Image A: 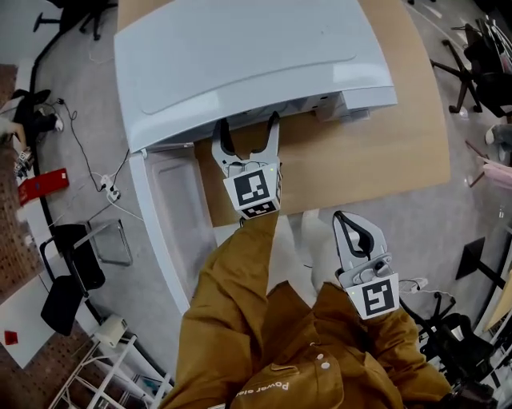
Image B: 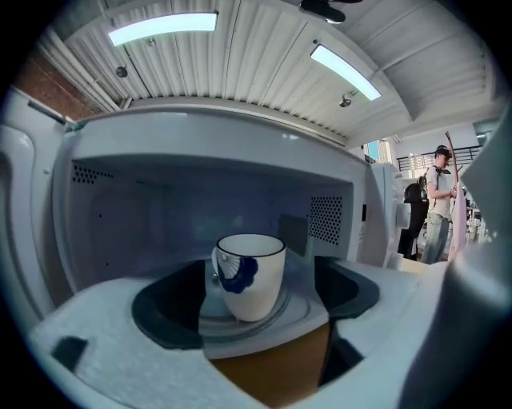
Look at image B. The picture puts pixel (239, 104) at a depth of 1.9 m.
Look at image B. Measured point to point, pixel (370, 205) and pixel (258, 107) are 2.7 m apart.
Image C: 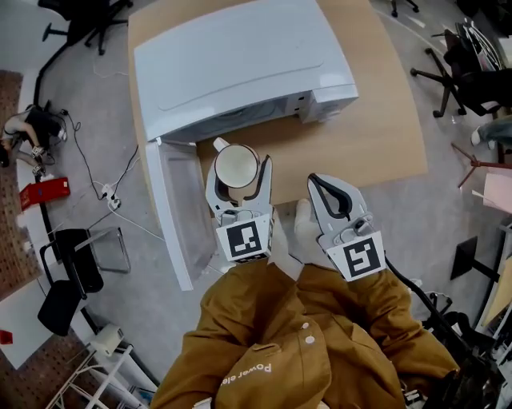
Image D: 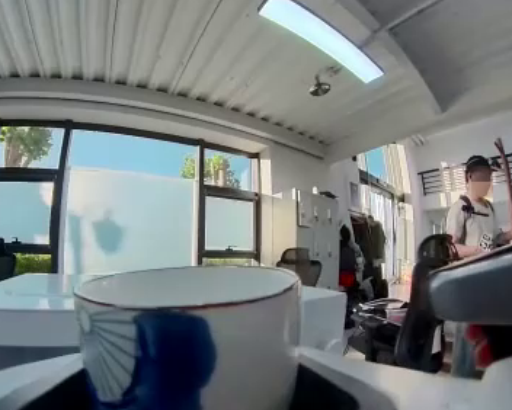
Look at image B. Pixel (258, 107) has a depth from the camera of 2.0 m.
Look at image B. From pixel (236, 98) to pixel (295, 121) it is 1.3 m.
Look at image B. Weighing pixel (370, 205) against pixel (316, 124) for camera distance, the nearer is pixel (370, 205).
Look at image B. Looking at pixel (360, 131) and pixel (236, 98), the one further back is pixel (360, 131).
